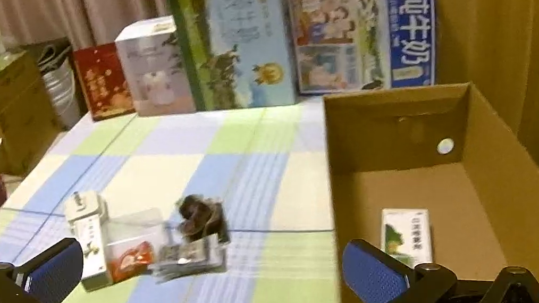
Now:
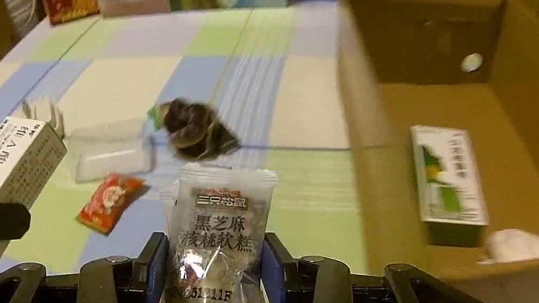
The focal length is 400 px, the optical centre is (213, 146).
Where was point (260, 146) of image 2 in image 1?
[263, 230]
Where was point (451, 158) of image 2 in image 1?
[411, 234]
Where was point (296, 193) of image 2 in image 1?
[288, 266]
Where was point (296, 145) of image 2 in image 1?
[291, 228]
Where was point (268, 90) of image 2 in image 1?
[273, 182]
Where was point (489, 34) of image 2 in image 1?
[458, 120]
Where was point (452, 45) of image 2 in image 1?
[424, 134]
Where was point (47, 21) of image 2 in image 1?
[89, 116]
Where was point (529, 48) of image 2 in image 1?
[486, 131]
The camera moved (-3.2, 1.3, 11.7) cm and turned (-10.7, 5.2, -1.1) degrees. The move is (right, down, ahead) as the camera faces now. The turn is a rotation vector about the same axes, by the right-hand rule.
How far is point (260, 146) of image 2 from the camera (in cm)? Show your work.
Match in image 1: (263, 230)
Lens distortion: small
Corrected for the turn = (263, 230) rotated by (10.7, -5.2, 1.1) degrees = (225, 154)
Disparity in x = 225 - 260 = -35 px
Pixels from centre = 225 - 213 = 12 px
Depth = (focal length * move right - pixels from centre * move ahead) / disparity = (400 * (-3.2) - 12 * 11.7) / (-35) = (-1280 - 140.4) / (-35) = -1420.4 / (-35) = 40.6 cm
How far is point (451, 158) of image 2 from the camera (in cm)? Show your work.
Match in image 1: (411, 234)
Lens distortion: too large to triangulate
Estimated depth ~ 31.3 cm
